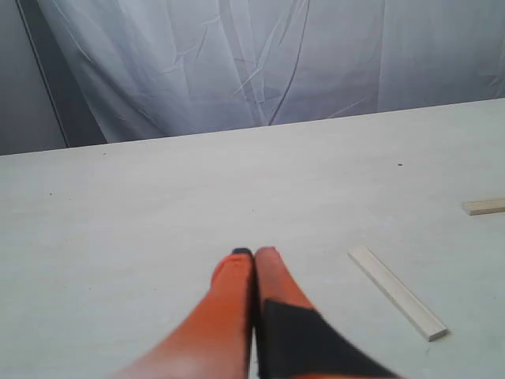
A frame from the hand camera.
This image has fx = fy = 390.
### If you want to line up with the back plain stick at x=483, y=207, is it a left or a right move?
The side of the gripper that the back plain stick at x=483, y=207 is on is the right.

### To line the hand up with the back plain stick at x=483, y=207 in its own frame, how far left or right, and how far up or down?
To line the gripper up with the back plain stick at x=483, y=207 in its own frame, it should move 25.4 centimetres right and 11.6 centimetres down.

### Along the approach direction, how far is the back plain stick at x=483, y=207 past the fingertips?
Ignoring sideways offset, the back plain stick at x=483, y=207 is ahead of the fingertips along the gripper's axis by 29.1 centimetres.

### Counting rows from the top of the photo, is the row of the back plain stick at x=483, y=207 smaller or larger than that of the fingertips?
The row number is smaller for the back plain stick at x=483, y=207.

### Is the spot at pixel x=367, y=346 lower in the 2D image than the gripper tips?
Yes.

